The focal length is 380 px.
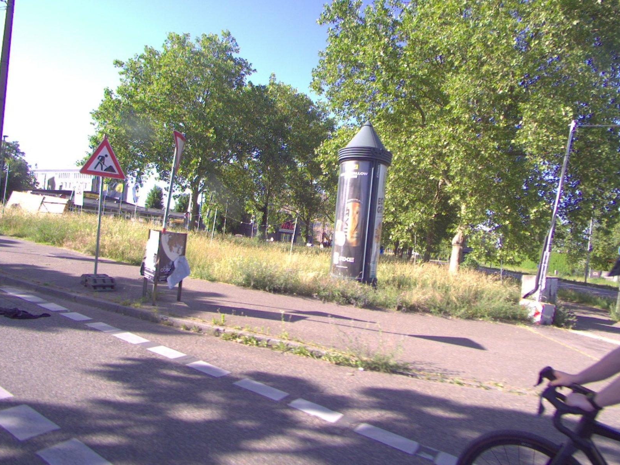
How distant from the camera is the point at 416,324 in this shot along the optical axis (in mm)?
8551

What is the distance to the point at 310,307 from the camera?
8615mm

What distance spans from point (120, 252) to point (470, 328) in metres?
10.1

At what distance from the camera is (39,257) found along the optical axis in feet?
35.3

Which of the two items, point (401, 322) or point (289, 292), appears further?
point (289, 292)

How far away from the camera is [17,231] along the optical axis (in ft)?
49.9

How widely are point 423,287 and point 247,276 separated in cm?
541

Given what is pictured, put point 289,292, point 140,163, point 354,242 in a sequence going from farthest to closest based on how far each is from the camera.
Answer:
1. point 140,163
2. point 354,242
3. point 289,292

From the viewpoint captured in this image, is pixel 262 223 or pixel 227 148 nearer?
pixel 227 148

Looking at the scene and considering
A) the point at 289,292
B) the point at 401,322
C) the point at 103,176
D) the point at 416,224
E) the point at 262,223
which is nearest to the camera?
the point at 103,176

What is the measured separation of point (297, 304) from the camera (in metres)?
8.71

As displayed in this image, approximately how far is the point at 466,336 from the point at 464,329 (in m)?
0.74

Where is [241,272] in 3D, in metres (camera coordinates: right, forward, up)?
(-1.76, 9.78, -1.00)

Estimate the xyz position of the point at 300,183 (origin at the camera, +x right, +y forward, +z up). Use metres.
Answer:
(-1.16, 49.56, 6.14)

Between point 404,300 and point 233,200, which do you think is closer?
point 404,300

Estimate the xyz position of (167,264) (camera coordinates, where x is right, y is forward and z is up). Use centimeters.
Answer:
(-255, 683, -55)

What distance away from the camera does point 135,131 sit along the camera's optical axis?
2795 cm

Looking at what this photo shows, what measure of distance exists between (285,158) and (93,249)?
21.9 meters

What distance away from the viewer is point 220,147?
28.5 metres

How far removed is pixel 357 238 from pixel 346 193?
1378 mm

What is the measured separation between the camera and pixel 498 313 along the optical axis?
10850 mm

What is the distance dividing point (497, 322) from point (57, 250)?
45.1ft

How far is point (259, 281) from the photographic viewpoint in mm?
9644
